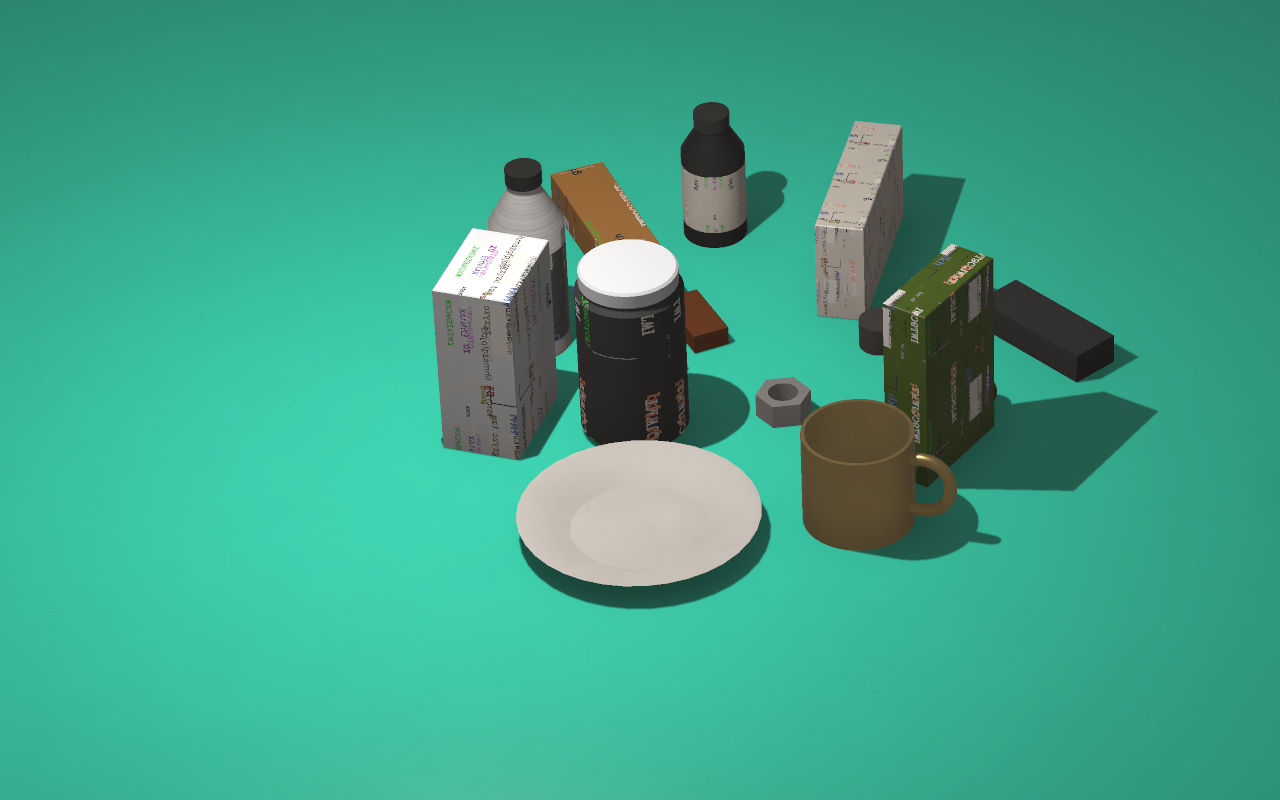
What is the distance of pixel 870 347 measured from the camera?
458.8 centimetres

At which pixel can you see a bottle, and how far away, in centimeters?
(713, 179), 468.8 centimeters

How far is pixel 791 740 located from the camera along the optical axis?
419.0 centimetres

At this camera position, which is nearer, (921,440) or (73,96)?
(921,440)

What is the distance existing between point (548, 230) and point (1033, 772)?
67.0 centimetres

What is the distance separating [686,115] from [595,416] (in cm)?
49.4

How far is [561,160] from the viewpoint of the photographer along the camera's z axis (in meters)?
4.847

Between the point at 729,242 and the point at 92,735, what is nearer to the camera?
the point at 92,735

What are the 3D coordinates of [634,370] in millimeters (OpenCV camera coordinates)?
(-4, -23, 4442)

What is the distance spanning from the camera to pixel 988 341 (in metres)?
4.448

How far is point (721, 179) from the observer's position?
15.384ft

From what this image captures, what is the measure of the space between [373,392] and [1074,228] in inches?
24.09

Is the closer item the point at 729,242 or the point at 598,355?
the point at 598,355

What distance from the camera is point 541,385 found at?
4515mm

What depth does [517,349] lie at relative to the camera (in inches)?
174.87

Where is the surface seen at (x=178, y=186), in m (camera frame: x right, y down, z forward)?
(-0.393, -0.182, 4.837)

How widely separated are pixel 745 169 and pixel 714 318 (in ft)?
0.541

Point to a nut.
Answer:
(783, 402)

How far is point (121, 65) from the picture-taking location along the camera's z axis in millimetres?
5001
